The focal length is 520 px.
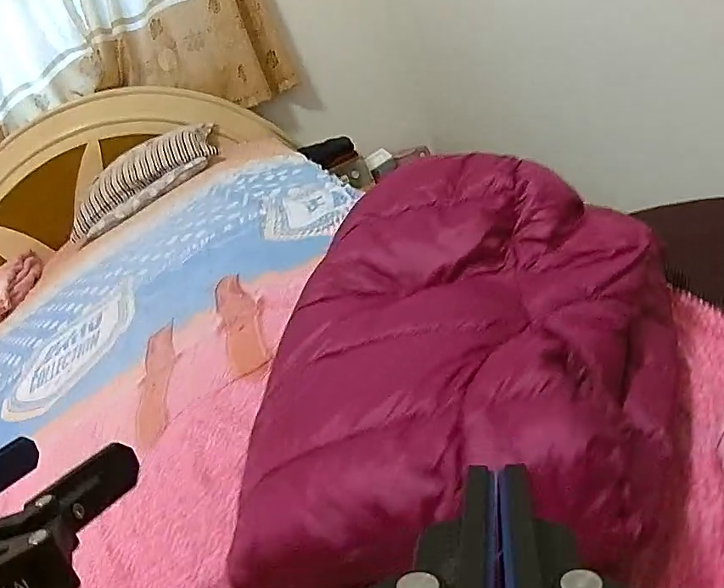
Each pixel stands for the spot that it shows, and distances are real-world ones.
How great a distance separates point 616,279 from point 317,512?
186 millimetres

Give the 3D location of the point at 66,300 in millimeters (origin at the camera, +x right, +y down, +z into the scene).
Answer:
(-691, -1, 1063)

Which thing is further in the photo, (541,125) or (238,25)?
(238,25)

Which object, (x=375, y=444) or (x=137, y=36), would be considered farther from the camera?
(x=137, y=36)

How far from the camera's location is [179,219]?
1.144 m

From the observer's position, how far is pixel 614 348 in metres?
0.202

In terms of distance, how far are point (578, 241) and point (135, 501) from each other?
0.376 m

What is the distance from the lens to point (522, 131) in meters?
1.556

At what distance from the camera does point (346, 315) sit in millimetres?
272

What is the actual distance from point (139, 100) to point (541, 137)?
1.519 metres

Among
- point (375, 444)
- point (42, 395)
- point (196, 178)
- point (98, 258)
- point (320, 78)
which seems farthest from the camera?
point (320, 78)

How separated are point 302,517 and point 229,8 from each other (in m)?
2.126

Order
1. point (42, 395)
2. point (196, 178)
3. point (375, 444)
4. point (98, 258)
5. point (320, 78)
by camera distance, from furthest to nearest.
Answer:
point (320, 78), point (196, 178), point (98, 258), point (42, 395), point (375, 444)

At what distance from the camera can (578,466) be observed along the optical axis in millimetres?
124

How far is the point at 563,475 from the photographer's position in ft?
0.410

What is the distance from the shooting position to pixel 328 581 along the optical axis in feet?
0.558

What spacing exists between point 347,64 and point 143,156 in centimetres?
95.1

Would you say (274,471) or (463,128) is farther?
(463,128)

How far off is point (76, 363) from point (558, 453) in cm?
76.1

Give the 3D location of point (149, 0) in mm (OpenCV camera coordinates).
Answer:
(-925, -1173, 1740)

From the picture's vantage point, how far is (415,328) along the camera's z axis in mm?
228

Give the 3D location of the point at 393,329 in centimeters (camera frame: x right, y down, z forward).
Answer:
(1.4, 1.6, 23.6)

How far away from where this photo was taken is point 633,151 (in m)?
1.133
